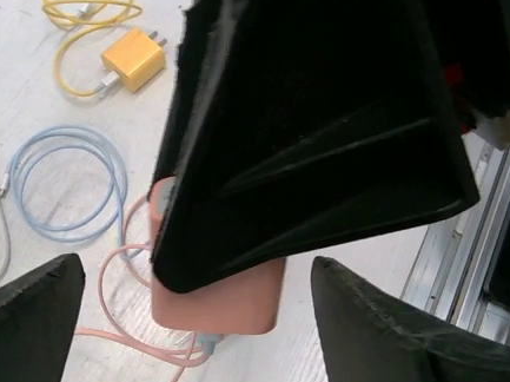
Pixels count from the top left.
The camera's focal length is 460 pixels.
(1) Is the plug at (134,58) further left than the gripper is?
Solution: Yep
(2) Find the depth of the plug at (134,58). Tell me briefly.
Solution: The z-distance from the camera to the plug at (134,58) is 41.2 centimetres.
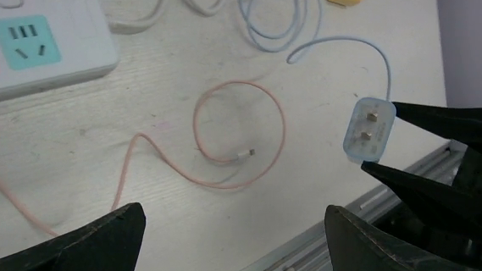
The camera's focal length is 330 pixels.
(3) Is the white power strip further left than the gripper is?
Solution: Yep
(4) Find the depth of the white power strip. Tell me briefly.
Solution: The z-distance from the camera to the white power strip is 24.2 centimetres.
